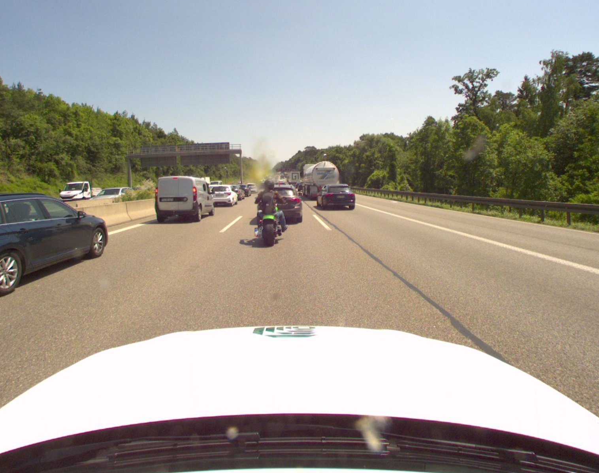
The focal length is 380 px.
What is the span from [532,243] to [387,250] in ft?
12.2

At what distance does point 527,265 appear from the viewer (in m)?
7.19

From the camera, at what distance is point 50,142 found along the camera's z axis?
53.7 meters

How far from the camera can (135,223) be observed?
594 inches

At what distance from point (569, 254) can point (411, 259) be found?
3.30 m

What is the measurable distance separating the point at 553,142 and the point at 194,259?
123 ft

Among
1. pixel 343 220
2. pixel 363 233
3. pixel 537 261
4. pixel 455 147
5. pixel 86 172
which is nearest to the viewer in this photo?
pixel 537 261

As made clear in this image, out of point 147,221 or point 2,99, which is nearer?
point 147,221

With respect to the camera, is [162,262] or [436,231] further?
[436,231]

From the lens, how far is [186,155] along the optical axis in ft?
228

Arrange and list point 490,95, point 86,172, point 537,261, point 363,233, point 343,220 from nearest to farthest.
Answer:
1. point 537,261
2. point 363,233
3. point 343,220
4. point 490,95
5. point 86,172

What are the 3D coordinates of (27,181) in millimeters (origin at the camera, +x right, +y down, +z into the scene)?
(-36370, -7158, 48618)

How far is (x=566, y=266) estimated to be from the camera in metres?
7.14

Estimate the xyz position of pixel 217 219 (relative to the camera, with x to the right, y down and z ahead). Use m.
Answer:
(-3.59, -0.74, 16.43)

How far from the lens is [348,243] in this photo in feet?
32.4

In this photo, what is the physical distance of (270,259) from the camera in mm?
7975

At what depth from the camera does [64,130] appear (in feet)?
200

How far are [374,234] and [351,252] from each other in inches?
118

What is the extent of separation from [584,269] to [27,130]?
63818 millimetres

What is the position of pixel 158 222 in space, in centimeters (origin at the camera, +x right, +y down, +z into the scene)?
(-584, -59, 1553)

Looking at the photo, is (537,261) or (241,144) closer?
(537,261)

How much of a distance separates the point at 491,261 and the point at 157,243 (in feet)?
25.7

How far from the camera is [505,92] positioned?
232ft
